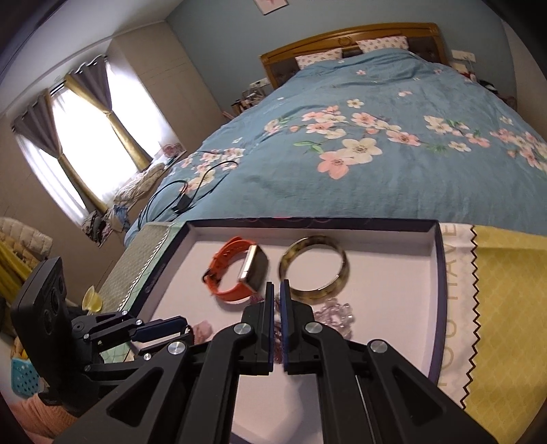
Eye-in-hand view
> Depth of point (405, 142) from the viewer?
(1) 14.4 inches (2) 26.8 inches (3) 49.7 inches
1
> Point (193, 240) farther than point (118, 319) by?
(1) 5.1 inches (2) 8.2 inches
1
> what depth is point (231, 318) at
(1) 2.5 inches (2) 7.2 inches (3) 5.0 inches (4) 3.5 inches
2
